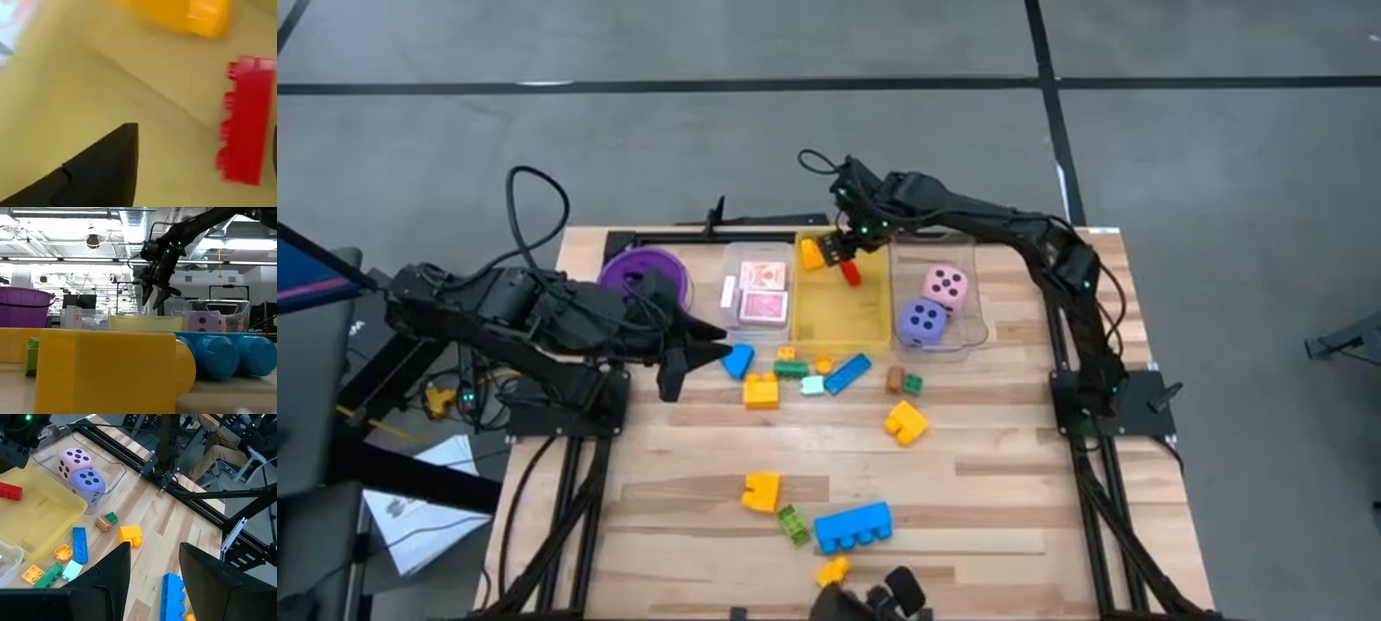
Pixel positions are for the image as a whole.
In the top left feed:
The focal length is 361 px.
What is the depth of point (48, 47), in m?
0.190
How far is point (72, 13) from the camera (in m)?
0.188
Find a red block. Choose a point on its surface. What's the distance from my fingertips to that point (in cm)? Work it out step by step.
Where the fingertips would meet: pixel (208, 138), depth: about 10.9 cm
Red block: pixel (246, 119), depth: about 17.7 cm
Ahead = object depth - fingertip depth = 17.7 - 10.9 = 6.8 cm
Right of the fingertips: about 2.6 cm
Down from the fingertips: about 0.3 cm
Straight-line distance = sqrt(ahead^2 + right^2 + down^2) = sqrt(6.8^2 + 2.6^2 + 0.3^2) = 7.3 cm
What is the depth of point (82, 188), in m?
0.065
